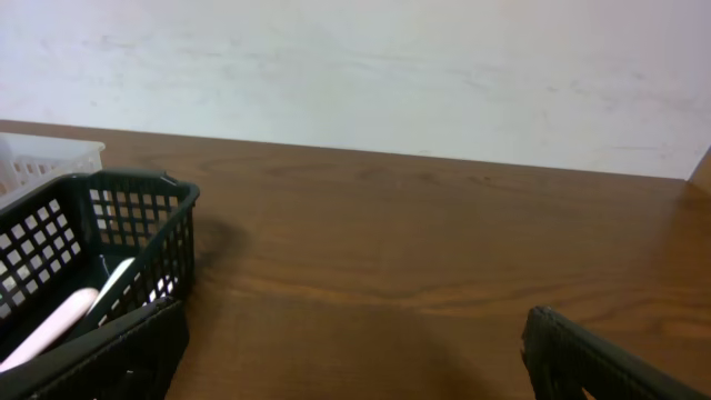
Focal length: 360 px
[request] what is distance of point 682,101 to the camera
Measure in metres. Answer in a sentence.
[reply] Point 682,101 sits 0.545 metres from the camera.
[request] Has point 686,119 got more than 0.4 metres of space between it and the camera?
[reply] Yes
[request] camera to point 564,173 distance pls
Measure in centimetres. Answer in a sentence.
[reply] The range from the camera to point 564,173 is 59.6 centimetres.
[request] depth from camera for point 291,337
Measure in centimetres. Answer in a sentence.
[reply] Seen from the camera, point 291,337 lies at a depth of 28.9 centimetres.
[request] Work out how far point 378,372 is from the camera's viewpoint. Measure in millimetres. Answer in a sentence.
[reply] From the viewpoint of this photo, point 378,372 is 267 millimetres away.
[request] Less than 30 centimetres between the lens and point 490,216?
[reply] No
